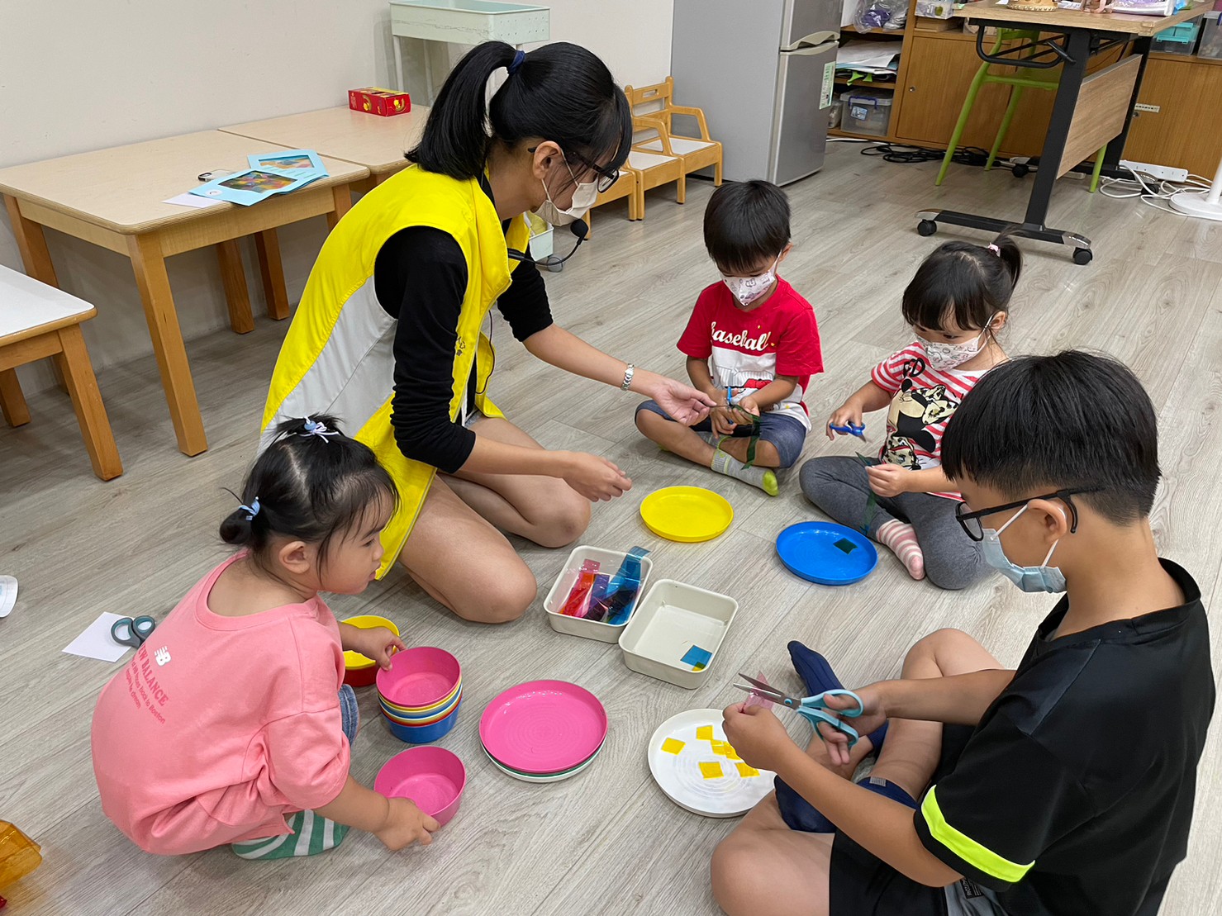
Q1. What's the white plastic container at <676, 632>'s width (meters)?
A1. 0.15

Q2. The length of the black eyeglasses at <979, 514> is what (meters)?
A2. 0.14

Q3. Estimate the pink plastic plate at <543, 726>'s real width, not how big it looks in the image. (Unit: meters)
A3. 0.16

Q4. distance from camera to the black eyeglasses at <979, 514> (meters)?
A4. 1.11

